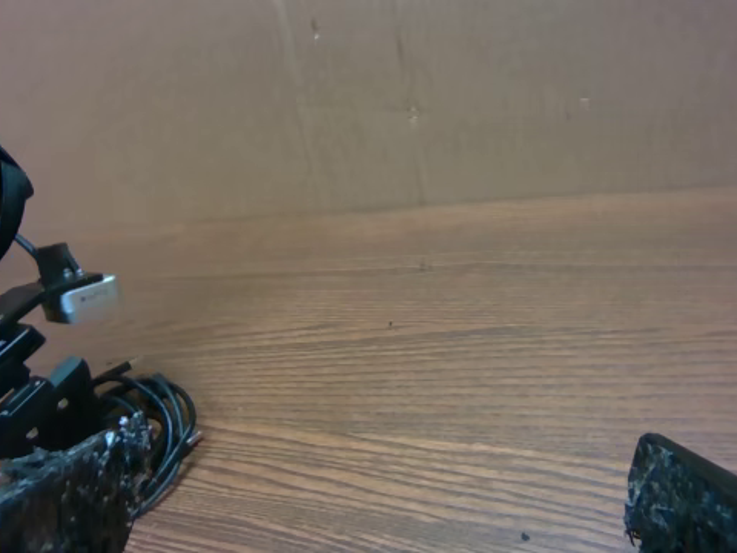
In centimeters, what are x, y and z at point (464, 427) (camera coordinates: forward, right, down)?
(31.9, 6.2, 9.7)

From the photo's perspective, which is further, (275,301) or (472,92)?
(472,92)

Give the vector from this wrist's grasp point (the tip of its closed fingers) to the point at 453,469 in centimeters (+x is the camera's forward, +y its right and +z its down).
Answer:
(20.0, 4.7, 8.0)

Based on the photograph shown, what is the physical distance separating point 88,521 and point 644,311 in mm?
395

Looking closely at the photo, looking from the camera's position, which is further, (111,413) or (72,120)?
(72,120)

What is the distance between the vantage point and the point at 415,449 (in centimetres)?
31.3

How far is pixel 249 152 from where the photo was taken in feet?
2.263

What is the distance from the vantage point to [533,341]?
1.233ft

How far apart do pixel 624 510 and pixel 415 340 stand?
0.197m

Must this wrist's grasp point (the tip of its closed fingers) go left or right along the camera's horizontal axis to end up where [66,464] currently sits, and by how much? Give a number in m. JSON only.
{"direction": "left", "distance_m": 0.049}

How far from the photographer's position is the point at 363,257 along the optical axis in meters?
0.556

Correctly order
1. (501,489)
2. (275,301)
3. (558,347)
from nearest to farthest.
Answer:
(501,489) < (558,347) < (275,301)

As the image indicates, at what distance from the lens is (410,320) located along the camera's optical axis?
0.434 m

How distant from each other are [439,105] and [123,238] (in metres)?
0.517

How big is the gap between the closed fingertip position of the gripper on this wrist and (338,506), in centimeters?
22.0

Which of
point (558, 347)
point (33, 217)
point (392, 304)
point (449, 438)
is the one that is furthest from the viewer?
point (33, 217)

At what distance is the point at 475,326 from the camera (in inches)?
15.98

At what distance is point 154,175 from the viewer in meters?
0.762

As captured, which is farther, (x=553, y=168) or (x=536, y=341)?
(x=553, y=168)

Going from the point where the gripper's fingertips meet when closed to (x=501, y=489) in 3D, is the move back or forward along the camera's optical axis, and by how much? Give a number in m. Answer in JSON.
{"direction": "forward", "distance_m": 0.182}

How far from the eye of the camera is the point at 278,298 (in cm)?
51.6

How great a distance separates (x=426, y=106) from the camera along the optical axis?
584 millimetres

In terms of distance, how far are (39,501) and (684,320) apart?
15.82 inches

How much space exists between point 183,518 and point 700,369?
0.342m

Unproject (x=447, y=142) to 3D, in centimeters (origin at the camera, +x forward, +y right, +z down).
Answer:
(59.7, 9.6, -16.2)

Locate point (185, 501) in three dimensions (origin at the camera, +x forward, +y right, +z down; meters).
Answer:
(0.318, -0.115, 0.141)

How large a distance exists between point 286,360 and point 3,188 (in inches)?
8.89
